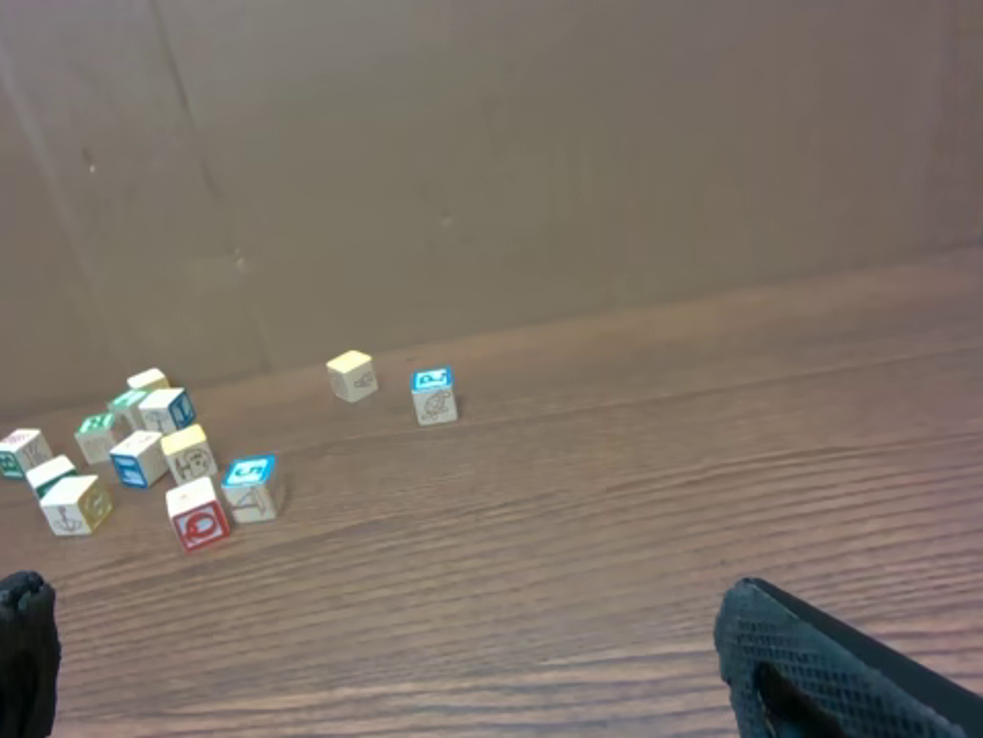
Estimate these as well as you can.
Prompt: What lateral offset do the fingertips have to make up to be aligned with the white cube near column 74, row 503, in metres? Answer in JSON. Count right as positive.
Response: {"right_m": -0.226}

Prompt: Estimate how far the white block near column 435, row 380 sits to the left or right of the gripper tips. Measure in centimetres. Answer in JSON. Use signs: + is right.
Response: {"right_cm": 2.0}

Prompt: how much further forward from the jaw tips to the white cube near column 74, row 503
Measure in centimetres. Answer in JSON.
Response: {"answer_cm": 29.7}

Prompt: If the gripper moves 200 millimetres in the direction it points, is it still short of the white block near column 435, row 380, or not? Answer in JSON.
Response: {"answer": true}

